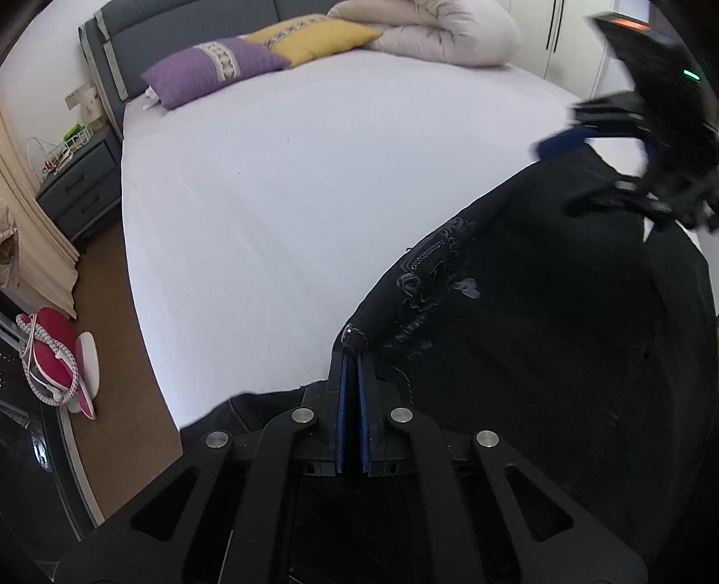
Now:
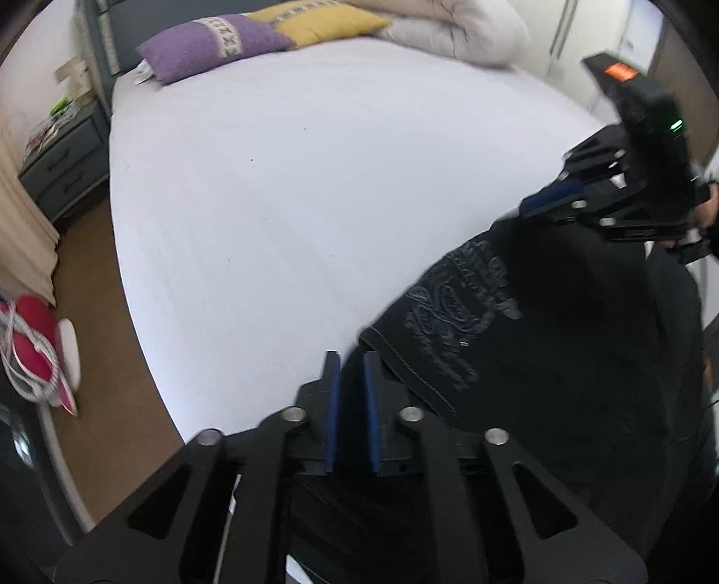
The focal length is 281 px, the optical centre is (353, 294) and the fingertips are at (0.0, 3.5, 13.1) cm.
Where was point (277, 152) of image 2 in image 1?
[272, 162]
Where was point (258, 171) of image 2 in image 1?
[255, 181]
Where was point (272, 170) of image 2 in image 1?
[267, 178]
